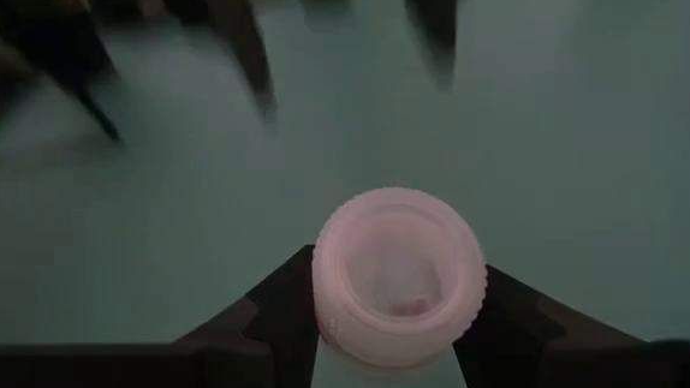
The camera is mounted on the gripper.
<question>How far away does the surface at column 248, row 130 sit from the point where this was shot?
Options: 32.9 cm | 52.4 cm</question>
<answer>32.9 cm</answer>
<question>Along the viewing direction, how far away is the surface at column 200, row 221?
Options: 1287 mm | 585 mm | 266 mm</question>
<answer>266 mm</answer>
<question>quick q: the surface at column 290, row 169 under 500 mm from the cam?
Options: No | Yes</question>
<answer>Yes</answer>
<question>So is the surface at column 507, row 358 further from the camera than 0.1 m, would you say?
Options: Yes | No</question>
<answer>No</answer>
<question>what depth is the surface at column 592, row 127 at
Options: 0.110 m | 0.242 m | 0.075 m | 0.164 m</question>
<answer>0.242 m</answer>
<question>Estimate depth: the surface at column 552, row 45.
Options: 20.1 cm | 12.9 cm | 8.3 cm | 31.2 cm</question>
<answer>31.2 cm</answer>
